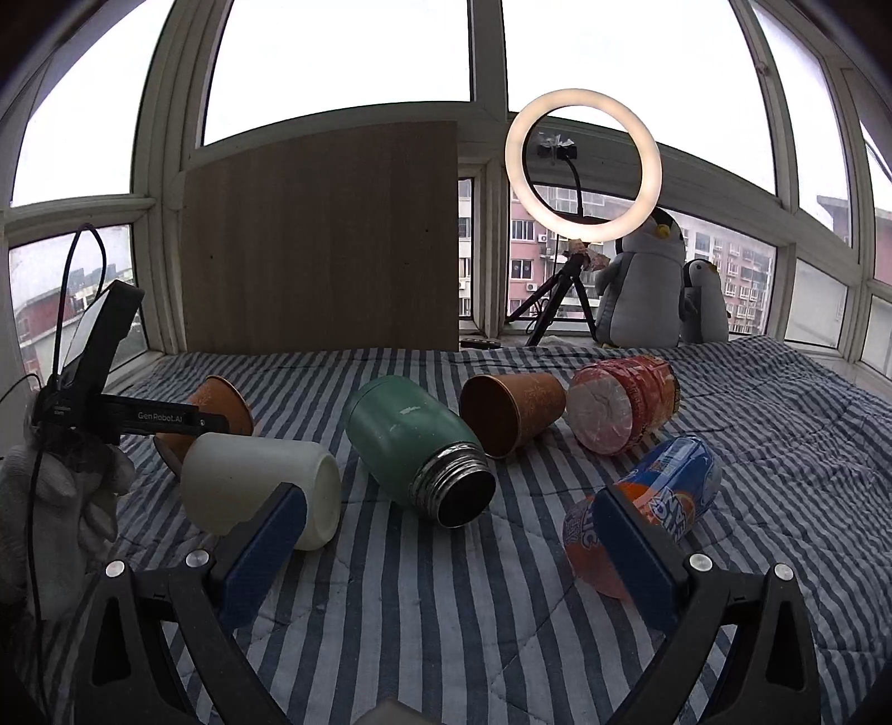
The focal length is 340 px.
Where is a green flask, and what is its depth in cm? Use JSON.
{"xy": [416, 446], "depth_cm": 21.0}
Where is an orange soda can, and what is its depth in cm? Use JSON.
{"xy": [674, 485], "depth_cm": 16.3}
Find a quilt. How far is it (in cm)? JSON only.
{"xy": [446, 614], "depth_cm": 16.0}
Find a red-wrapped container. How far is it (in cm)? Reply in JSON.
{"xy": [625, 405], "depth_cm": 25.7}
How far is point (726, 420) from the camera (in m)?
0.328
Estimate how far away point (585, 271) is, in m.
0.554
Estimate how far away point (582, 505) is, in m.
0.176
